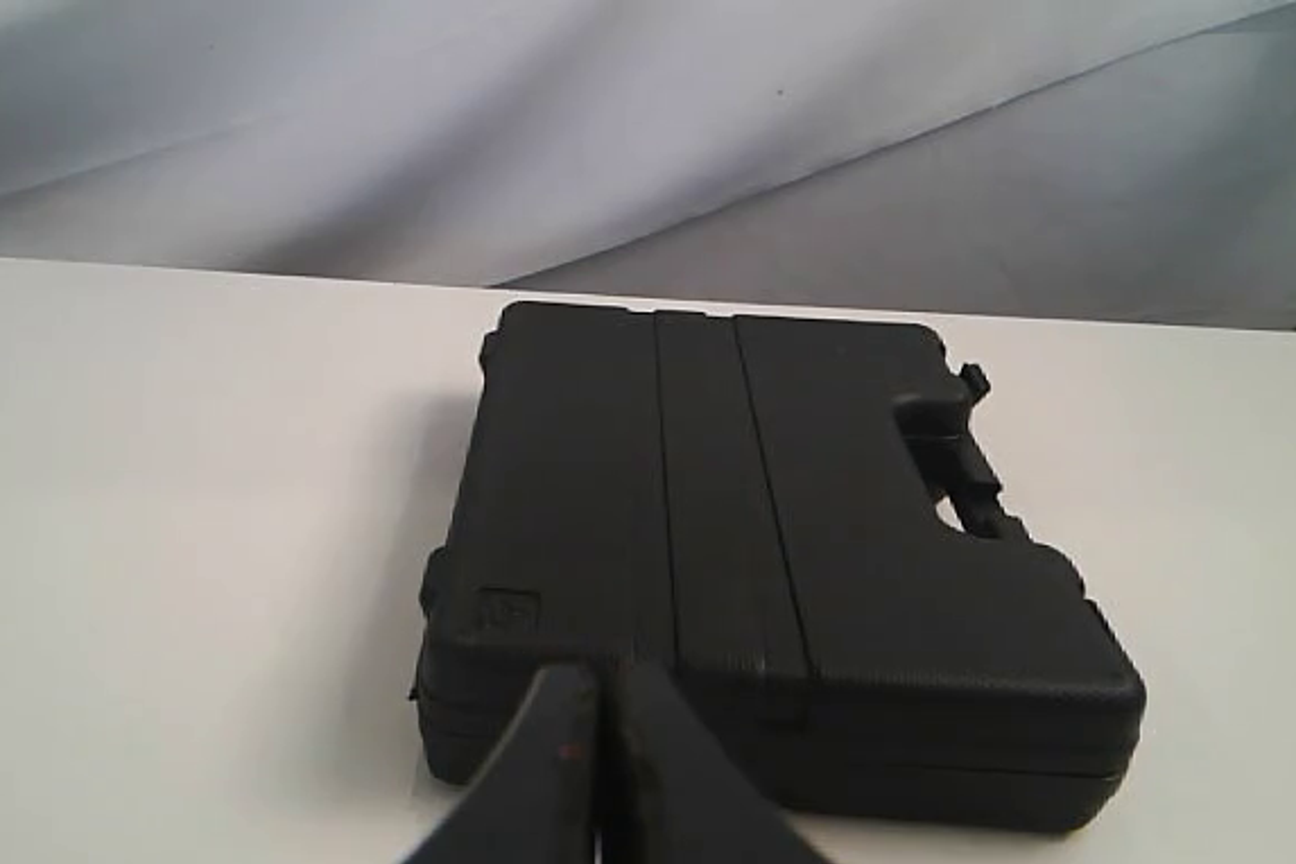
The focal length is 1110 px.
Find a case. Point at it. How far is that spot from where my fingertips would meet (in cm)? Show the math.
Where the fingertips would meet: pixel (606, 789), depth ≈ 12.0 cm
Case: pixel (697, 496), depth ≈ 39.0 cm
Ahead = object depth - fingertip depth = 39.0 - 12.0 = 27.0 cm
Right of the fingertips ≈ 3.6 cm
Down from the fingertips ≈ -3.0 cm
Total distance = √(ahead² + right² + down²) = √(27.0² + 3.6² + (-3.0)²) = 27.4 cm
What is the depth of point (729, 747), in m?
0.330
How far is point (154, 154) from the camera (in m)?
0.924
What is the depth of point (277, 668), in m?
0.394
